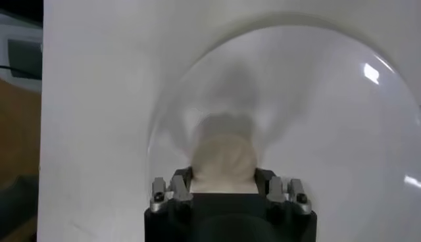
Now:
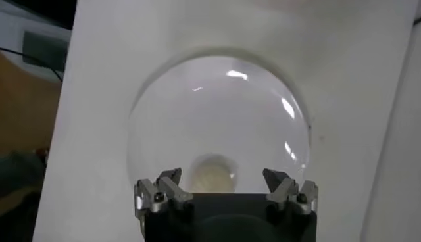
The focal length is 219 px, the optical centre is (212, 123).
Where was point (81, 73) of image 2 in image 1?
[66, 83]
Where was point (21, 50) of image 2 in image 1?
[8, 64]
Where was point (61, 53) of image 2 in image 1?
hidden
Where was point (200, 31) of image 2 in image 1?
out of view
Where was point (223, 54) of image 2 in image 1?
[273, 28]
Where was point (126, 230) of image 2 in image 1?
out of view
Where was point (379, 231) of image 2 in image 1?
out of view
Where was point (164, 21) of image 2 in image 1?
out of view
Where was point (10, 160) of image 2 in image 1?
[17, 187]
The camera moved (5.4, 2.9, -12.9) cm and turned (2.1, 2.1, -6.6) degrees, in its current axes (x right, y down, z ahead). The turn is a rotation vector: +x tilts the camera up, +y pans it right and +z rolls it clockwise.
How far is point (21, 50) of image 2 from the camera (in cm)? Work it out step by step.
Same point in image 1: (8, 64)
Lens distortion: small
With the camera's turn undone = (8, 64) rotated by (-2.1, -2.1, 6.6) degrees = (3, 47)
Shift in x = 3 - 21 = -18 px
Pixels from centre = 3 - 212 = -209 px
Depth = (focal length × move right - pixels from centre × move ahead) / shift = (219 × 5.4 - (-209) × (-12.9)) / (-18) = (1182.6 - 2696.1) / (-18) = -1513.5 / (-18) = 84.1 cm
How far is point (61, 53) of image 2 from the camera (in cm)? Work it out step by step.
Same point in image 1: hidden, so can't triangulate
Depth by eye ≈ 86.5 cm
